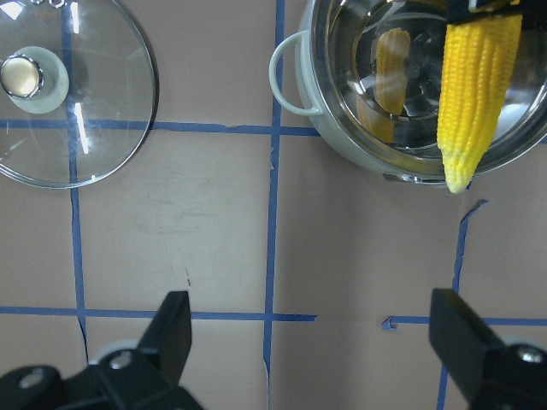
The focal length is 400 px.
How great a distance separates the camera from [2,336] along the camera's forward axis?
0.508m

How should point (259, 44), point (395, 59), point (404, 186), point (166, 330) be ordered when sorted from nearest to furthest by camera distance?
point (166, 330) < point (395, 59) < point (259, 44) < point (404, 186)

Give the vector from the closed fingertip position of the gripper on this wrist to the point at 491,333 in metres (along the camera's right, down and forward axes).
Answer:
(0.048, -0.002, -0.047)

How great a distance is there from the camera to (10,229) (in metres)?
0.483

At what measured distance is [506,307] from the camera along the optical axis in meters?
0.519

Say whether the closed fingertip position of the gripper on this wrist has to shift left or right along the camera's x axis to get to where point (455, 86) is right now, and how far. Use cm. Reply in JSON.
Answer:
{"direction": "right", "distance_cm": 10.9}

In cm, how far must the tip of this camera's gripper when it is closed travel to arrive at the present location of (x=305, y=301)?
36.2

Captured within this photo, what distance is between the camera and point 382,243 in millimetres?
498

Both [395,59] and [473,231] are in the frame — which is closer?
[395,59]

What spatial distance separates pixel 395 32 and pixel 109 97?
1.057 feet

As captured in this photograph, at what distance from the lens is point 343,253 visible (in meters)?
0.499

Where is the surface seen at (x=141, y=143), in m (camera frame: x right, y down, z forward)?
(-0.162, -0.069, 0.466)

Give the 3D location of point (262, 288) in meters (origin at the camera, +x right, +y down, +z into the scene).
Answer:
(-0.022, 0.107, 0.505)

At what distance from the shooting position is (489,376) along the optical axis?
10.5cm

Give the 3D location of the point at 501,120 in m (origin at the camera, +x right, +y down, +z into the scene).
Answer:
(0.209, -0.079, 0.378)

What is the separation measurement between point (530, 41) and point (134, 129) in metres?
0.416

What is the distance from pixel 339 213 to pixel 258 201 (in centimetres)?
10.0

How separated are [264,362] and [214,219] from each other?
0.658 feet

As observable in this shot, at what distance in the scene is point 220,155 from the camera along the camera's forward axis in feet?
1.555

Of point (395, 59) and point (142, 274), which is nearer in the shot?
point (395, 59)

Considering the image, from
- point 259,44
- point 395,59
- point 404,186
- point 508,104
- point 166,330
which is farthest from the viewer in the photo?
point 404,186

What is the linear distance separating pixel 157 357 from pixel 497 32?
0.262 metres

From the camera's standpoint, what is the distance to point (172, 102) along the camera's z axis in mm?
462

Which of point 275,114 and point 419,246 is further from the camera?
point 419,246

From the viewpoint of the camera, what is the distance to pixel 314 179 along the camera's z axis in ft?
1.581

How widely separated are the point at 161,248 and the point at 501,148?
15.12 inches

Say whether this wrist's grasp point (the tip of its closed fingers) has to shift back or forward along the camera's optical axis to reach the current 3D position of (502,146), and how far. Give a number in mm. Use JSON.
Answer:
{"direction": "forward", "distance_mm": 193}
